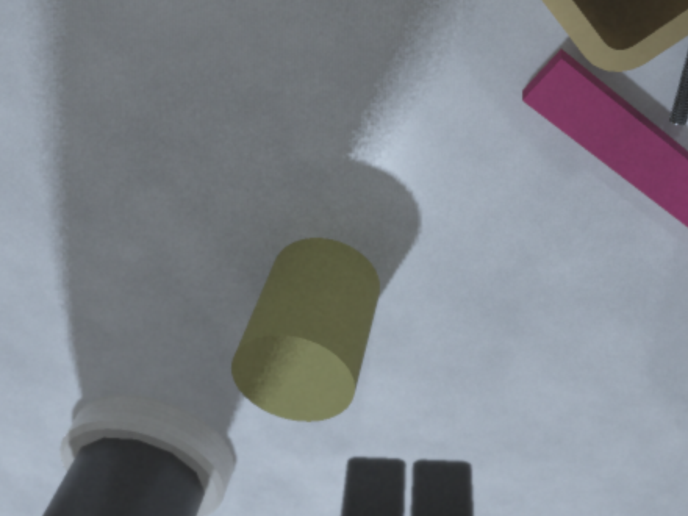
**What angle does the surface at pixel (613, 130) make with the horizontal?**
About 0 deg.

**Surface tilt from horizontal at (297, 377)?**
About 0 deg.

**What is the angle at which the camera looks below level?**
About 49 deg.

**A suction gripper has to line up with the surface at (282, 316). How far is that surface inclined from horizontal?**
About 90 deg.

